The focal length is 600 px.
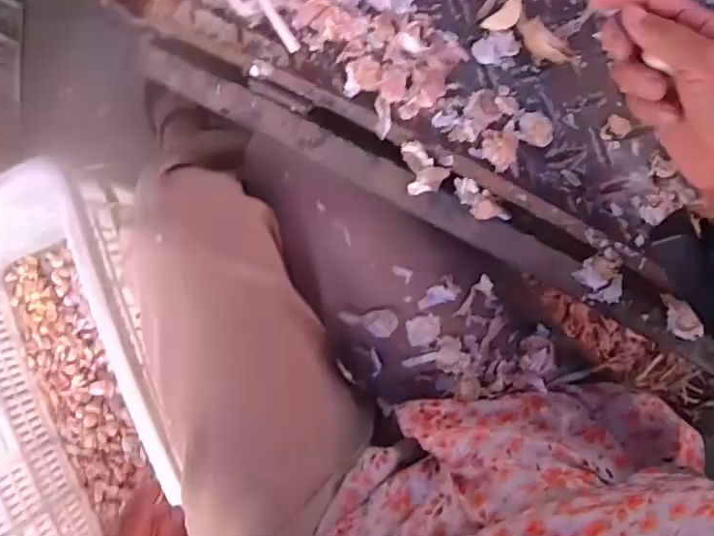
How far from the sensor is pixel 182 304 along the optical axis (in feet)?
1.183

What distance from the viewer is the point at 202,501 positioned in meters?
0.381

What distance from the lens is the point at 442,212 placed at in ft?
1.264

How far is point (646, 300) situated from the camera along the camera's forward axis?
0.372 m

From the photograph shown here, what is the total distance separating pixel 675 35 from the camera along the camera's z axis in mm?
248

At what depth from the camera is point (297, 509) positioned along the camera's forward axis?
381 millimetres

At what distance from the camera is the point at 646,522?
238 mm

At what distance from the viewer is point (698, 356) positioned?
0.379m

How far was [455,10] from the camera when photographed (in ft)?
1.207
